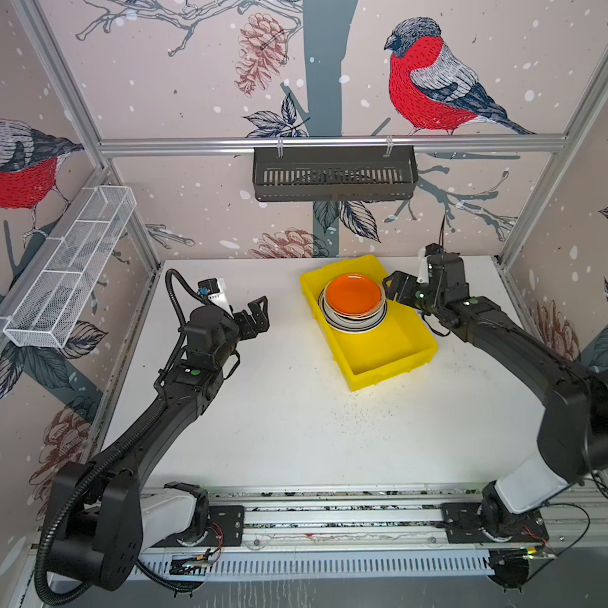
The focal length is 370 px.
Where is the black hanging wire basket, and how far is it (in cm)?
(283, 174), 96.9 cm
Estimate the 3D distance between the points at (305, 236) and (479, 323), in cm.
73.5
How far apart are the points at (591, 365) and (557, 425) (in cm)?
55.9
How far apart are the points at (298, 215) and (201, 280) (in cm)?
52.1
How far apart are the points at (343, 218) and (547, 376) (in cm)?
80.6
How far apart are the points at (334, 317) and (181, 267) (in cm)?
57.2
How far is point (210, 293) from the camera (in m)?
0.723
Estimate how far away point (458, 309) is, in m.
0.644
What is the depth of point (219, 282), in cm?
74.8
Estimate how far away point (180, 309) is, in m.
0.613
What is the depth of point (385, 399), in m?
0.929
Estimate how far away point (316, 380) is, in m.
0.971
